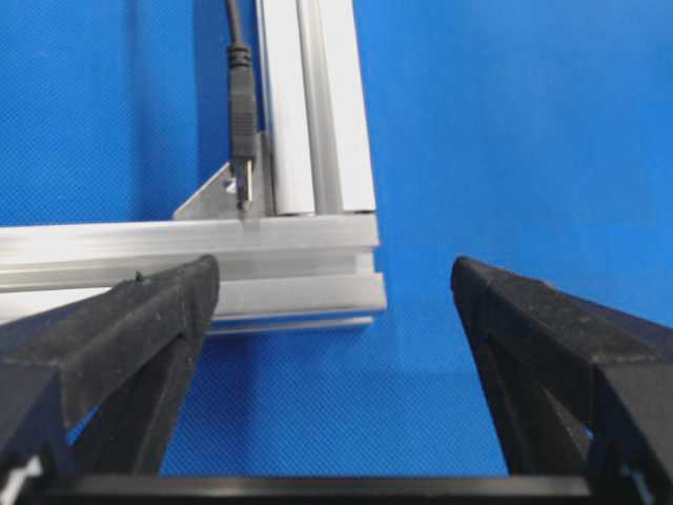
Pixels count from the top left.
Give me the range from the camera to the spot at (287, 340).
19.2 centimeters
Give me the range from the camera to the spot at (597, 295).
21.2 centimeters
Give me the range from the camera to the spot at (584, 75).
23.9 centimeters
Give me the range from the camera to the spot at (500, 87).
23.1 centimeters
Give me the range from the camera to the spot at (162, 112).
20.9 centimeters
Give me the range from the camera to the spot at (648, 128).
23.6 centimeters
